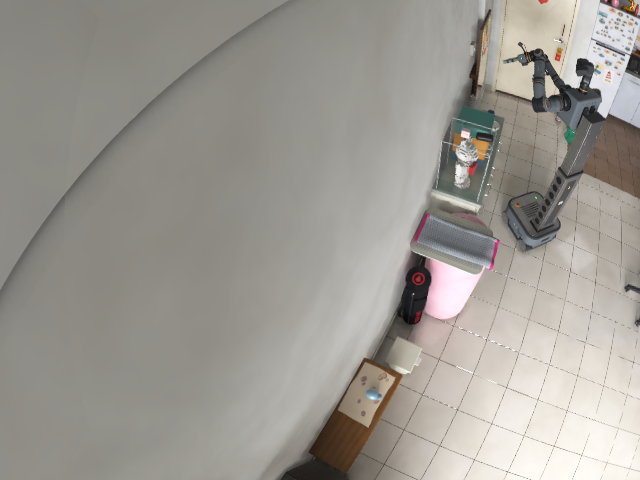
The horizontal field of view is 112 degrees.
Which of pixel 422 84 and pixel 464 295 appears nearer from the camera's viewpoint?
pixel 422 84

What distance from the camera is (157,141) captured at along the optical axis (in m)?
0.325

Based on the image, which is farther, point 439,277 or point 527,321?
point 527,321

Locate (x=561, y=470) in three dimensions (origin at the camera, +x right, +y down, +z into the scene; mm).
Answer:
(1830, 1747, 1541)

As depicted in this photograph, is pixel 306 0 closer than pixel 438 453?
Yes

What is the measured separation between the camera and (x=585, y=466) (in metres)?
1.482

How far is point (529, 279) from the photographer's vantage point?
241.9 cm

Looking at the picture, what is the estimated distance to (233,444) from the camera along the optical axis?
0.775 meters

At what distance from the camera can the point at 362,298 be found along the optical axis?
4.517 feet

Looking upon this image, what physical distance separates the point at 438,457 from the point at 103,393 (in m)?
2.347

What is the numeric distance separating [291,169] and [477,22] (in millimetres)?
2281

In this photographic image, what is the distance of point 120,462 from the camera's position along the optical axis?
1.320 feet

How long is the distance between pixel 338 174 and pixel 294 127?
234mm

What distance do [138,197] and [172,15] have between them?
7.98 inches

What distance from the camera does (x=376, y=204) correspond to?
1.084m

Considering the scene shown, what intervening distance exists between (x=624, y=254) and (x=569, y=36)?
8.329ft

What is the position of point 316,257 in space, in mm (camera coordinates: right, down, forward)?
(-9, 44, 812)

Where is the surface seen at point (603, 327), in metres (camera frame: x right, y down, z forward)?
(2.466, 0.761, 2.008)

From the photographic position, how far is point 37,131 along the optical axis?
0.187 metres

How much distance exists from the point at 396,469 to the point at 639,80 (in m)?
5.218

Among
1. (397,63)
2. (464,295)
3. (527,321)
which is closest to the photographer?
(397,63)

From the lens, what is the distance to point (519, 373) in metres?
2.053

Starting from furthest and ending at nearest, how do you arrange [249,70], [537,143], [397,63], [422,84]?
[537,143]
[422,84]
[397,63]
[249,70]
